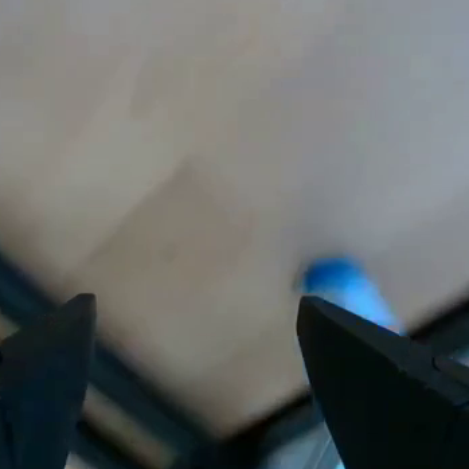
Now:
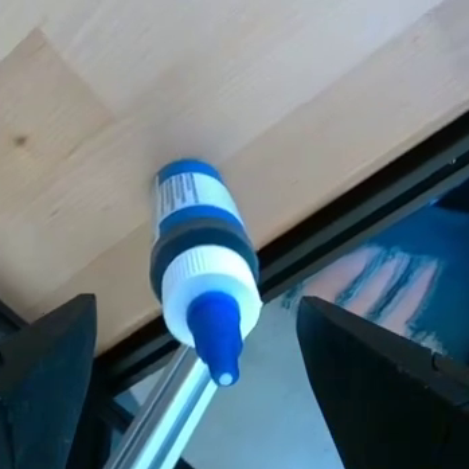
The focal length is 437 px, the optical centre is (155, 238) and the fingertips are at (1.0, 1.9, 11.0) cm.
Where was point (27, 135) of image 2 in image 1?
[178, 242]
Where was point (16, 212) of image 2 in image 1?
[170, 308]
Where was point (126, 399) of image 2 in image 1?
out of view
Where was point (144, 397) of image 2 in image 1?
out of view
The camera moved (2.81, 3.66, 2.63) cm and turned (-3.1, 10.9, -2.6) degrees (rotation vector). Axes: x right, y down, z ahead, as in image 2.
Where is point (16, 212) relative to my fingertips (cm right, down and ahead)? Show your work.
Match in image 1: (170, 308)
Lens distortion: small
Corrected for the turn = (170, 308) rotated by (3.1, -10.9, 2.6) degrees = (84, 283)
Shift in y = 283 - 212 = 71 px
Pixels from centre = 283 - 238 = 45 px
Depth = (focal length * move down - pixels from centre * move ahead) / shift = (437 * 3.66 - 45 * 2.63) / 71 = (1599.42 - 118.35) / 71 = 1481.07 / 71 = 20.9 cm
Right of the camera = (x - centre x) * depth / focal length = (16 - 155) * 20.9 / 437 = -6.6 cm
Down from the camera = (y - centre y) * depth / focal length = (212 - 238) * 20.9 / 437 = -1.2 cm
From the fingertips = (right, down, depth) - fingertips = (-6.6, -1.2, 20.9) - (1.0, 1.9, 11.0) = (-7.6, -3.1, 9.9) cm
Is that point where the fingertips would close? no
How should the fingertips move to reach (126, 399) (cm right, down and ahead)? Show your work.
Match in image 1: out of view, so can't triangulate
Depth: about 25.2 cm
Right of the camera = (x - centre x) * depth / focal length = (126 - 155) * 25.2 / 437 = -1.7 cm
Down from the camera = (y - centre y) * depth / focal length = (399 - 238) * 25.2 / 437 = 9.3 cm
From the fingertips = (right, down, depth) - fingertips = (-1.7, 9.3, 25.2) - (1.0, 1.9, 11.0) = (-2.7, 7.4, 14.2) cm
Is that point where the fingertips would close? no
